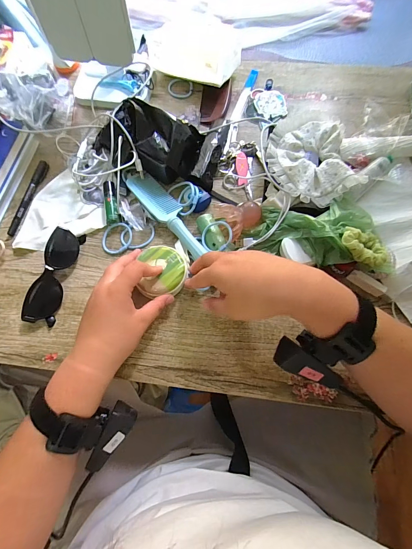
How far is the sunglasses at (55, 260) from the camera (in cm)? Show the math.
Edges: (67, 229), (32, 323)
True span parallel to the image plane ≈ 14.3 cm
Apparent span = √((67 − 32)² + (323 − 229)²) = 100 px
Focal length ≈ 280 px
Distance from the camera = focal length × true span / apparent span = 280 × 14.3 / 100 = 40.0 cm
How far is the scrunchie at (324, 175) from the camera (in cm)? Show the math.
Edges: (288, 131), (326, 206)
True span parallel to the image plane ≈ 12.1 cm
Apparent span = √((326 − 288)² + (206 − 131)²) = 84 px
Distance from the camera = focal length × true span / apparent span = 280 × 12.1 / 84 = 40.3 cm
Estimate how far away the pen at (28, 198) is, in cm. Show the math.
Edges: (46, 161), (9, 238)
True span parallel to the image plane ≈ 13.8 cm
Apparent span = √((46 − 9)² + (238 − 161)²) = 85 px
Distance from the camera = focal length × true span / apparent span = 280 × 13.8 / 85 = 45.5 cm
